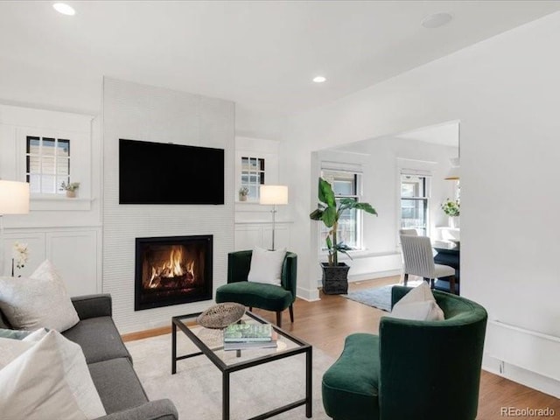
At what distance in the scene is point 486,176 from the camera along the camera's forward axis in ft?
9.33

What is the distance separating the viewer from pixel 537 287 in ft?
8.30

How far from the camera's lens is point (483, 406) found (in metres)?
2.33

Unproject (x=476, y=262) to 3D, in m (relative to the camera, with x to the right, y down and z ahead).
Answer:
(1.74, 0.46, 2.92)

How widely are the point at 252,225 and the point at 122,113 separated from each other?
2.29 m

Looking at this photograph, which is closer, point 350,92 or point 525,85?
point 525,85

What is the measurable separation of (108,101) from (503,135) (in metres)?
3.95

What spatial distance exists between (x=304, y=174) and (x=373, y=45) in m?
2.39

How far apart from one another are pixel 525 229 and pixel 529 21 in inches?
63.3

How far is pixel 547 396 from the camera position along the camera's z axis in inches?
95.9

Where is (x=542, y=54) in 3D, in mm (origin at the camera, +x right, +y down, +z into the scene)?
(1990, -1176, 2498)

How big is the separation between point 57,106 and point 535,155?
4628mm

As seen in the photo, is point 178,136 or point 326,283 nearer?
point 178,136

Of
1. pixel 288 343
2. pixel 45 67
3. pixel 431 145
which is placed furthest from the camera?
pixel 431 145

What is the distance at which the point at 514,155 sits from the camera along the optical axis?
2.66 meters

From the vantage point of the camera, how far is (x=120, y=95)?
379 centimetres

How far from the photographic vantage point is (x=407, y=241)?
4.90 meters

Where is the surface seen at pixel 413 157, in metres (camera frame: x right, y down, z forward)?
(2.80, -1.11, 6.91)

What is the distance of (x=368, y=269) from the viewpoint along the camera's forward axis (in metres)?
6.31

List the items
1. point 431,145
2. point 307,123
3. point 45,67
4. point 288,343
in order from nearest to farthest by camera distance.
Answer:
1. point 288,343
2. point 45,67
3. point 307,123
4. point 431,145

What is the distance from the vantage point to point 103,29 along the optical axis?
2682 millimetres

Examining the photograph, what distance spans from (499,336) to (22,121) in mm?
4957

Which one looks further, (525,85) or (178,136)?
(178,136)
